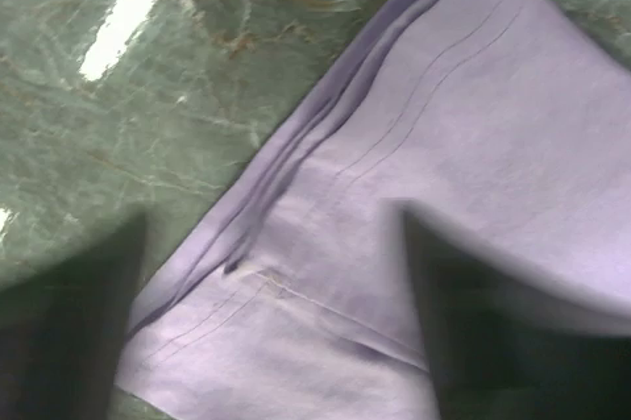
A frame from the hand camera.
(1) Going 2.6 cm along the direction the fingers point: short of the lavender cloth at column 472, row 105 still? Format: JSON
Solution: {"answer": true}
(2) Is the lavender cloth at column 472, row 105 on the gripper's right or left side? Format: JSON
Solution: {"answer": "right"}
